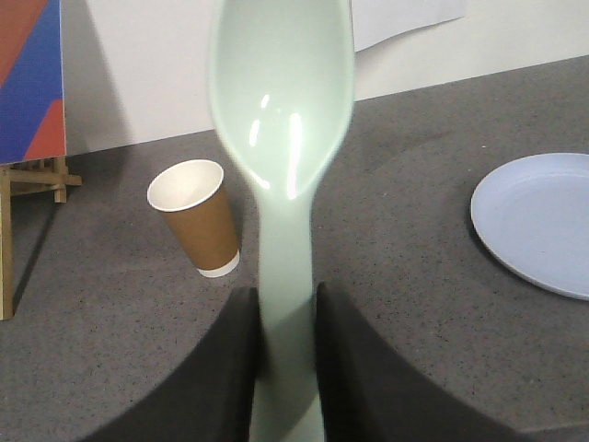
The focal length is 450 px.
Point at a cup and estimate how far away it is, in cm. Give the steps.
Position in the image: (189, 195)
Endpoints: (181, 163), (204, 275)
Size in pixels = sqrt((204 - 181)**2 + (275 - 163)**2) = 114 px
Physical size ~ 14.5 cm
Distance from the camera = focal length * physical size / size in pixels = 450 * 14.5 / 114 = 57.2 cm
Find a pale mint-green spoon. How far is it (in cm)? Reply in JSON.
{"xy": [281, 75], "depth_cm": 13.2}
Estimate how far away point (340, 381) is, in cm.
7.5
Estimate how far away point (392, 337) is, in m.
0.469
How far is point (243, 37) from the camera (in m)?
0.129
